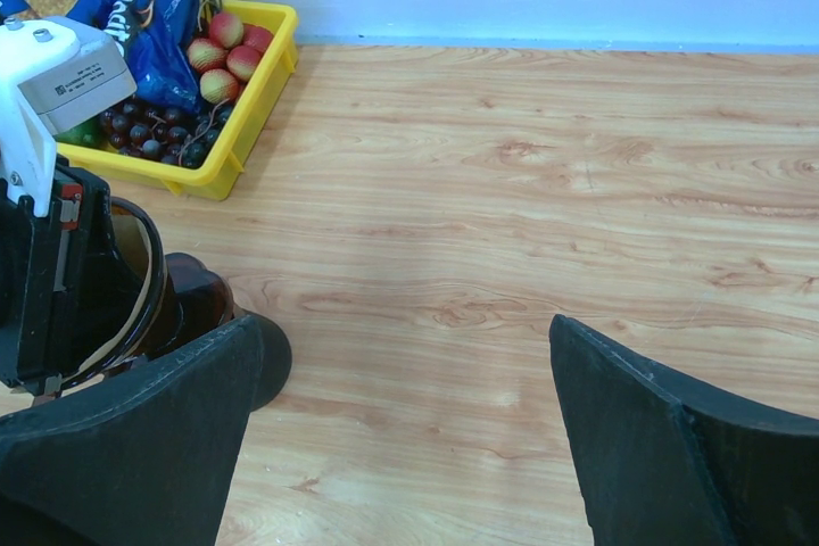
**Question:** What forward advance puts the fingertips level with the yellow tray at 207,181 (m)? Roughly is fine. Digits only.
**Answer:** 0.28

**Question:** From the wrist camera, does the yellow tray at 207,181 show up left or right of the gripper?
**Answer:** left

